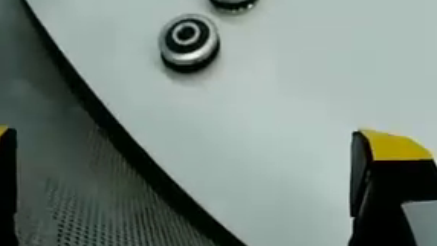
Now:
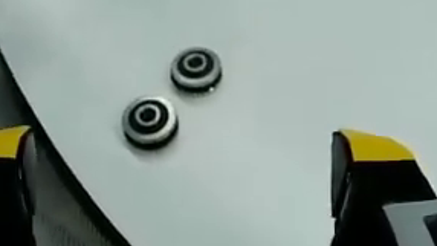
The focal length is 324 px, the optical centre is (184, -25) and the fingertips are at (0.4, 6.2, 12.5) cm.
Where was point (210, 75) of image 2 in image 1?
out of view
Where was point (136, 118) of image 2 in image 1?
[174, 38]
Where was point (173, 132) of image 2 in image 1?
[215, 50]
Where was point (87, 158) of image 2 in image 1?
[121, 89]
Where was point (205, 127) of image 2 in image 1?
[245, 47]
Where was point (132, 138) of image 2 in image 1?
[169, 60]
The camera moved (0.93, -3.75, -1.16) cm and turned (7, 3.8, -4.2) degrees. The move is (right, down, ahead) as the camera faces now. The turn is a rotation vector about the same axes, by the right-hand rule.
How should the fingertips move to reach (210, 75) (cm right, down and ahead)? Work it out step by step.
In image 1: out of view, so can't triangulate
Depth: about 25.4 cm
Right of the camera: about 2.0 cm
Down from the camera: about 8.2 cm
From the fingertips = (right, down, depth) - fingertips = (2.0, 8.2, 25.4) - (0.4, 6.2, 12.5) = (1.6, 2.0, 12.9) cm
Between the fingers? no
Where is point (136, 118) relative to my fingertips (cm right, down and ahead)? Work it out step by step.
In image 1: (174, 38)
Lens distortion: too large to triangulate
Depth: about 22.5 cm
Right of the camera: about -3.6 cm
Down from the camera: about 10.8 cm
From the fingertips = (right, down, depth) - fingertips = (-3.6, 10.8, 22.5) - (0.4, 6.2, 12.5) = (-4.0, 4.6, 10.0) cm
Between the fingers? no
